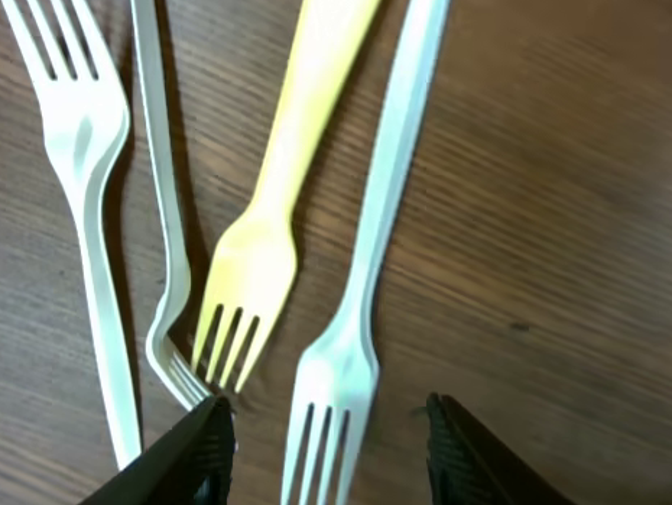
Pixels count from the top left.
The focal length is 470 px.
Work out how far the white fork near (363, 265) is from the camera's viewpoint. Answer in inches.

5.9 inches.

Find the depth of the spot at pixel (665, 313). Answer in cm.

15.2 centimetres.

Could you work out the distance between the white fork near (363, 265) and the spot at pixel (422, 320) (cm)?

2.8 centimetres.

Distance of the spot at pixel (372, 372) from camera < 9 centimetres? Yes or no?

No.

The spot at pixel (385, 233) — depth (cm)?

14.7 centimetres.

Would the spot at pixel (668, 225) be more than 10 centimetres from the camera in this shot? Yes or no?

Yes.

